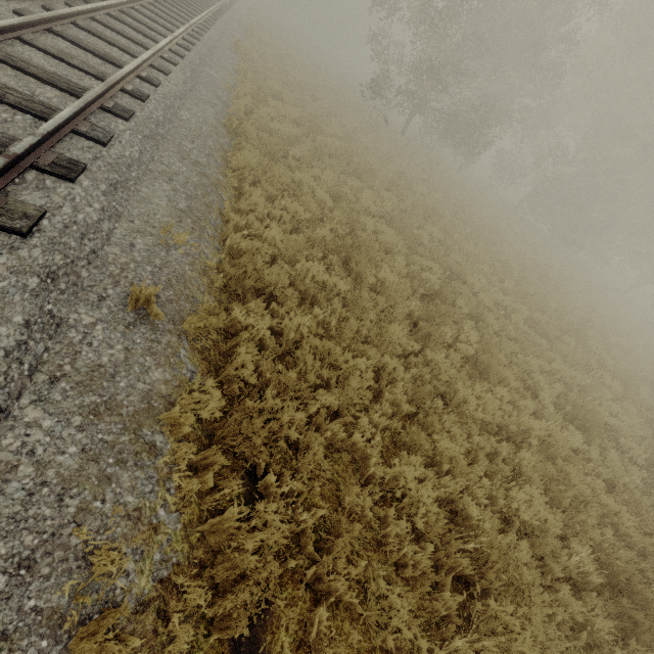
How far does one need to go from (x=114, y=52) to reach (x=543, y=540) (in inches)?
488

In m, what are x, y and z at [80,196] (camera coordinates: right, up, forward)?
(-2.95, 1.56, 3.91)

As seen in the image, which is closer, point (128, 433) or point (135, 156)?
point (128, 433)

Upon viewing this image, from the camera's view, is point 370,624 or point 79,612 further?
point 370,624

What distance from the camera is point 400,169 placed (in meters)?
17.4

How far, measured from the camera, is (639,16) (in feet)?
67.3

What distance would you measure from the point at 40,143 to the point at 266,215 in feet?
12.1

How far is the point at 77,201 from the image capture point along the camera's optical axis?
3.83m

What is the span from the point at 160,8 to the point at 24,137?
42.6 feet

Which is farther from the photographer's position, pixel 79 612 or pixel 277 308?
pixel 277 308

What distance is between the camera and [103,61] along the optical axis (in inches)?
267

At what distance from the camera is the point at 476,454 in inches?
211

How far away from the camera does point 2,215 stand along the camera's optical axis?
3148mm

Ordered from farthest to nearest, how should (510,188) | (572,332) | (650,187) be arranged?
(510,188) → (650,187) → (572,332)

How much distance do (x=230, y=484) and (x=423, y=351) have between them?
4812mm

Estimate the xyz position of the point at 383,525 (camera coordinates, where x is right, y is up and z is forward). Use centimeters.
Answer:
(66, -230, 379)

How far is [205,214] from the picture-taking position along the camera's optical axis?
541 centimetres

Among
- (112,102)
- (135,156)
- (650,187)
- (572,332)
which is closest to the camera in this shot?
(135,156)

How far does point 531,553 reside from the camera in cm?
460

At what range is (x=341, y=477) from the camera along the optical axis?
398cm

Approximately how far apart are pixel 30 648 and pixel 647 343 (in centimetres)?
2755
